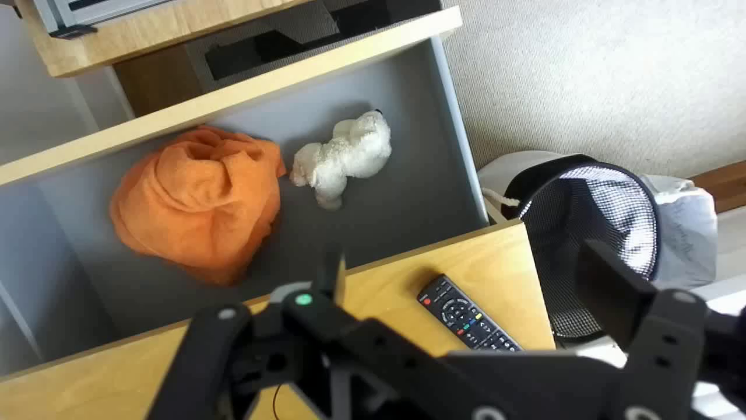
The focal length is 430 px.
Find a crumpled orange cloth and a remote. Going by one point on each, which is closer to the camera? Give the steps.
Crumpled orange cloth: at (201, 203), depth: about 64.4 cm
Remote: at (469, 315), depth: about 54.2 cm
Depths: 54.2 < 64.4
Answer: remote
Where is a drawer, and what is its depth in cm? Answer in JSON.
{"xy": [291, 73], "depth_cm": 55.0}
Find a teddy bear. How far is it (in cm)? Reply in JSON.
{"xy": [349, 153], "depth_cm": 67.4}
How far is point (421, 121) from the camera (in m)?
0.740
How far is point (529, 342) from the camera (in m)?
0.582
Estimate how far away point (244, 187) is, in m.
0.633
